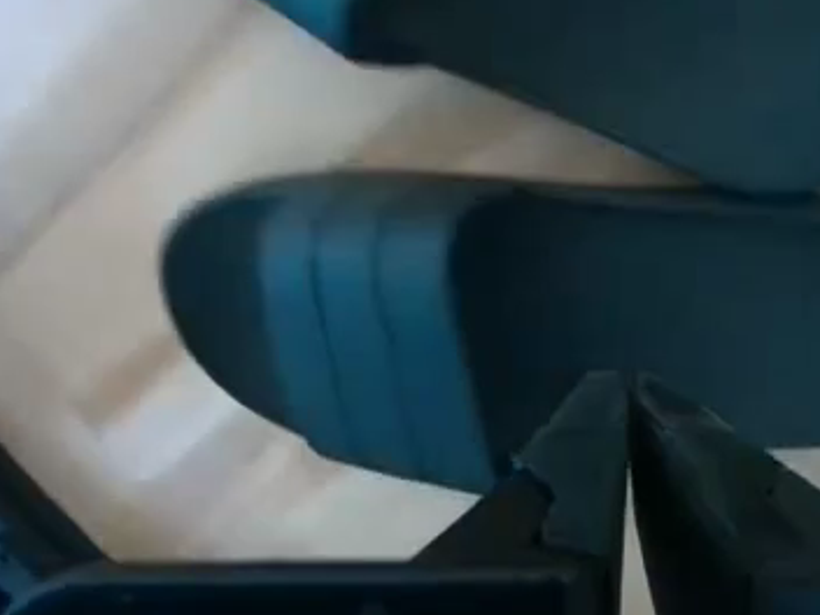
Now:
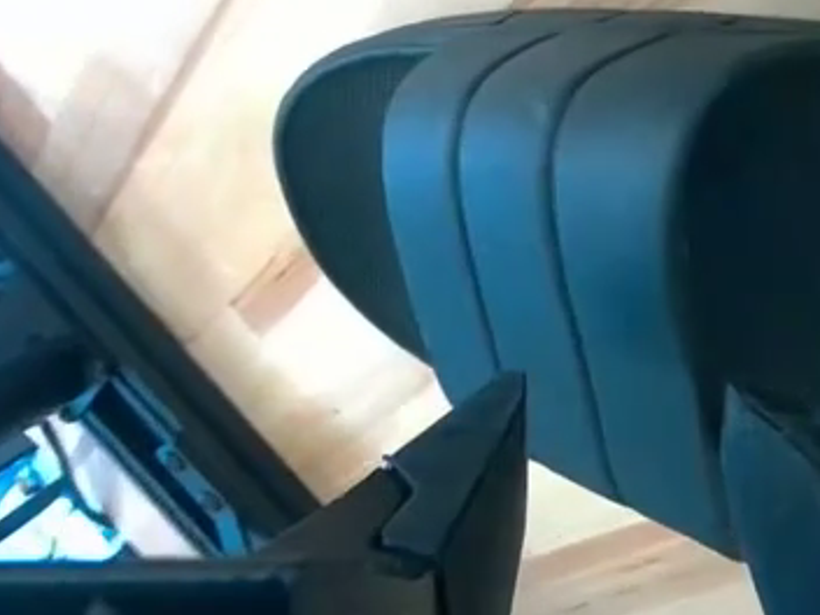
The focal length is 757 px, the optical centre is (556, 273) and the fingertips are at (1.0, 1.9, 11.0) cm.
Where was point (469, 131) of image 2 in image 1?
[323, 244]
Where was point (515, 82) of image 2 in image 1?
[351, 211]
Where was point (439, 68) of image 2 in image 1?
[291, 208]
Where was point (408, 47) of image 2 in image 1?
[261, 196]
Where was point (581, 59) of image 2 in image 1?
[383, 202]
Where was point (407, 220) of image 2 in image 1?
[279, 309]
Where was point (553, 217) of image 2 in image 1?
[380, 299]
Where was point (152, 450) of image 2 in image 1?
out of view
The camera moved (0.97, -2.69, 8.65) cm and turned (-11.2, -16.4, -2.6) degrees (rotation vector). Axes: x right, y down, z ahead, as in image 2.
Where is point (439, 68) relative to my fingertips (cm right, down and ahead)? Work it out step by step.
Match in image 1: (291, 208)
Lens distortion: small
With the camera's turn undone = (291, 208) rotated by (11.2, 16.4, 2.6) degrees = (519, 54)
Disparity in x = 519 − 439 = 80 px
Pixels from centre = 519 − 556 = -37 px
Depth = (focal length × move right − pixels from centre × move ahead) ÷ disparity = (757 × 0.97 − (-37) × 8.65) ÷ 80 = (734.29 − (-320.05)) ÷ 80 = 1054.34 ÷ 80 = 13.2 cm
Right of the camera = (x − centre x) × depth ÷ focal length = (439 − 556) × 13.2 ÷ 757 = -2.0 cm
Down from the camera = (y − centre y) × depth ÷ focal length = (68 − 273) × 13.2 ÷ 757 = -3.6 cm
Offset = (right, down, depth) − fingertips = (-2.0, -3.6, 13.2) − (1.0, 1.9, 11.0) = (-3.0, -5.5, 2.2) cm
Between the fingers? no
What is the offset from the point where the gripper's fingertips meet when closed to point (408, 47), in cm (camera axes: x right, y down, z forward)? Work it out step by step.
Match in image 1: (261, 196)
Lens distortion: small
With the camera's turn undone = (261, 196) rotated by (11.2, 16.4, 2.6) degrees = (492, 43)
Disparity in x = 492 − 408 = 84 px
Pixels from centre = 492 − 556 = -64 px
Depth = (focal length × move right − pixels from centre × move ahead) ÷ disparity = (757 × 0.97 − (-64) × 8.65) ÷ 84 = (734.29 − (-553.6)) ÷ 84 = 1287.89 ÷ 84 = 15.3 cm
Right of the camera = (x − centre x) × depth ÷ focal length = (408 − 556) × 15.3 ÷ 757 = -3.0 cm
Down from the camera = (y − centre y) × depth ÷ focal length = (47 − 273) × 15.3 ÷ 757 = -4.6 cm
Offset = (right, down, depth) − fingertips = (-3.0, -4.6, 15.3) − (1.0, 1.9, 11.0) = (-4.0, -6.5, 4.3) cm
Between the fingers? no
